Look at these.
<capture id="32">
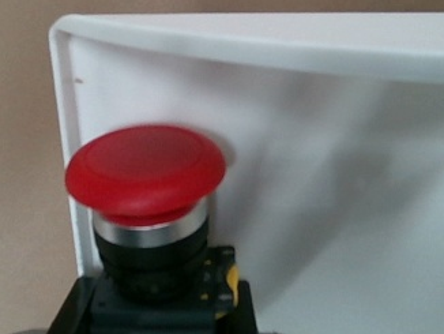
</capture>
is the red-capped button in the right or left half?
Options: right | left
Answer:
left
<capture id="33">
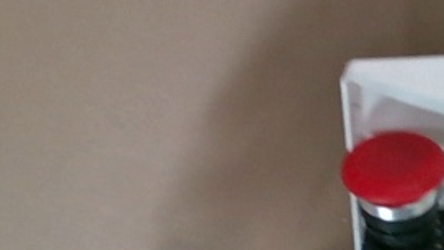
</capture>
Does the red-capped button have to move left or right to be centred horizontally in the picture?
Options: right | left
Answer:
left
